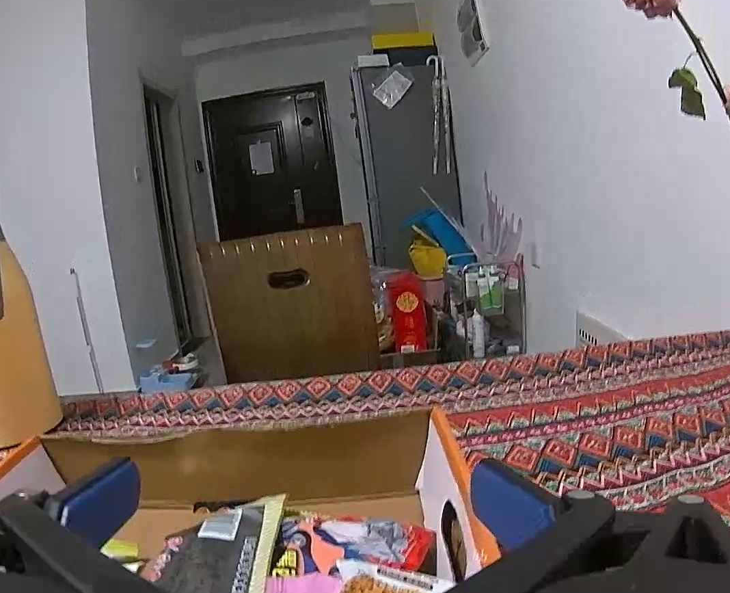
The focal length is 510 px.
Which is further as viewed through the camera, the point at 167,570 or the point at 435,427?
the point at 435,427

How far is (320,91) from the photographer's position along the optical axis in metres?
4.497

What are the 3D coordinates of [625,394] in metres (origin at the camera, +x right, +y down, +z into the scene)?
(0.284, 0.098, 0.492)

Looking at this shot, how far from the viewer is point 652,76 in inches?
34.82

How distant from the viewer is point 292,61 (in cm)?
438.3

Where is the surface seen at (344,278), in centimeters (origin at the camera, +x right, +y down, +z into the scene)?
(-4.8, -4.3, 117.9)

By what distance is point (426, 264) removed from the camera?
2.627 m

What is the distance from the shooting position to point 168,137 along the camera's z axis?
3.745 metres

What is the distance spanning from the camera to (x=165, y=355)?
10.456ft

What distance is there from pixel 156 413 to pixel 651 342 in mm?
652

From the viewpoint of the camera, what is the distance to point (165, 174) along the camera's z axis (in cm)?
365.2

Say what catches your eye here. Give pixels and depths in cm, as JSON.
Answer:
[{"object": "dark foil pack", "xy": [217, 560], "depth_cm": 23.9}]

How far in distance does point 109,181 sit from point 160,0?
1.717 meters

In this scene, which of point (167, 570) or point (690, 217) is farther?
point (690, 217)

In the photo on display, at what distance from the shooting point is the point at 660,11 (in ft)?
1.392

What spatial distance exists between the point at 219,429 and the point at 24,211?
9.324 ft

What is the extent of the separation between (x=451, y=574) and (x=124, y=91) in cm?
336.5

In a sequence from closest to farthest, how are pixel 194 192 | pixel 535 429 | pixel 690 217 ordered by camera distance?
pixel 535 429 < pixel 690 217 < pixel 194 192
